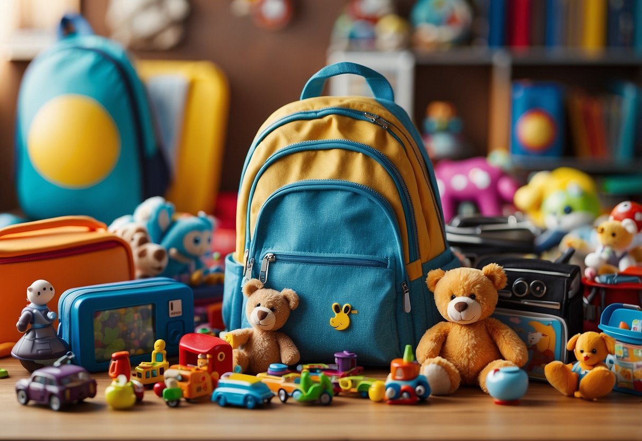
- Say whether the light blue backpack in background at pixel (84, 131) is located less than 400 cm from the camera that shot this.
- Yes
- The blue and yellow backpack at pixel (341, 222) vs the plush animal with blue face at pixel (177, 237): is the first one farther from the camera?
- No
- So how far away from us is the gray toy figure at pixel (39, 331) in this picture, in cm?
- Roughly 130.1 cm
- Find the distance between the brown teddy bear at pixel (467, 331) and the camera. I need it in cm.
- Roughly 129.8 cm
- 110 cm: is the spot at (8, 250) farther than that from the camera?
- Yes
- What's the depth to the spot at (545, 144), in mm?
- Roughly 2505 mm
